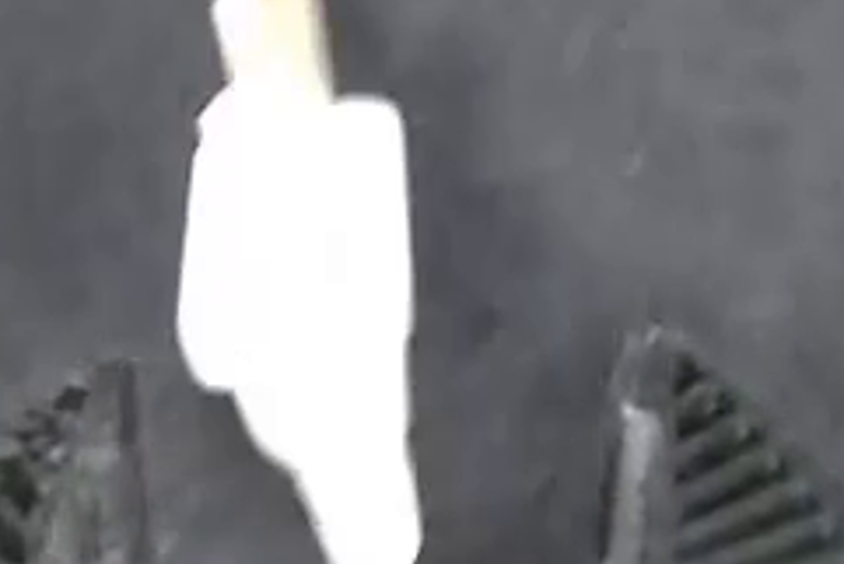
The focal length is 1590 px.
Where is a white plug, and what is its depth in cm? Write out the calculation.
Location: (295, 320)
Edges: (182, 282), (409, 276)
Apparent size = √((409 - 182)² + (282 - 276)²) = 227 px
Real size ≈ 1.7 cm
Depth = focal length · real size / apparent size = 1590 · 1.7 / 227 = 11.9 cm
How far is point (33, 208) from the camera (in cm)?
12.4
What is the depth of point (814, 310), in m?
0.124
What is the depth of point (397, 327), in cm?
12.1
